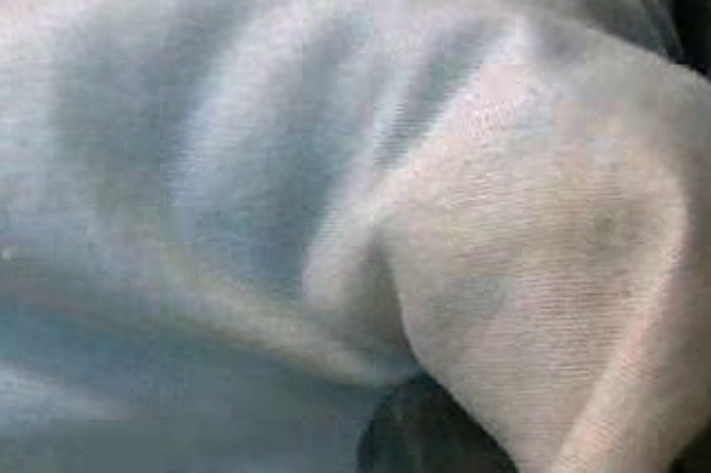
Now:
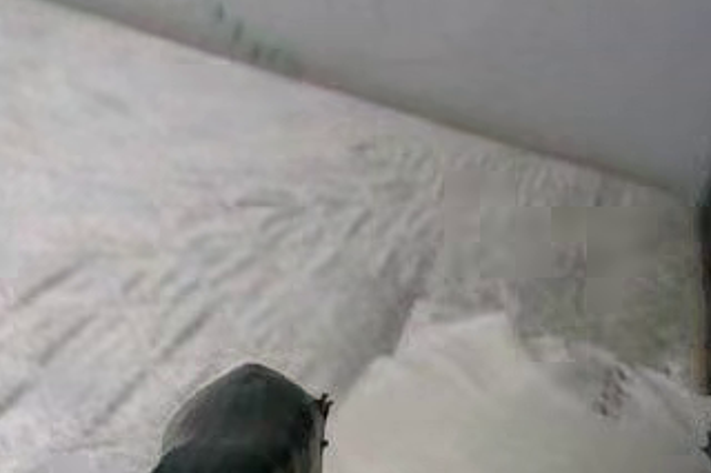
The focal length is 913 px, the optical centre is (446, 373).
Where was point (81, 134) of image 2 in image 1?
out of view
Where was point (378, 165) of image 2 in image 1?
out of view
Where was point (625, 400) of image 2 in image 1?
out of view
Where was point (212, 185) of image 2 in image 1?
out of view
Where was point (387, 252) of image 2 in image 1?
out of view
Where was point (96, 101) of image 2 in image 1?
out of view
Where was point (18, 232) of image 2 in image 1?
out of view
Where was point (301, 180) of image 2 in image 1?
out of view
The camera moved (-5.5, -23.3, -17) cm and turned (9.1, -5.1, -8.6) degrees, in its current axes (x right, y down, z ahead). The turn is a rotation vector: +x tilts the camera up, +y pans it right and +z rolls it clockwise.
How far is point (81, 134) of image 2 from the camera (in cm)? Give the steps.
Match in image 1: out of view, so can't triangulate
Depth by eye ≈ 112.3 cm
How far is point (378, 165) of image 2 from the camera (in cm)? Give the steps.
Match in image 1: out of view, so can't triangulate
Depth by eye ≈ 124.0 cm
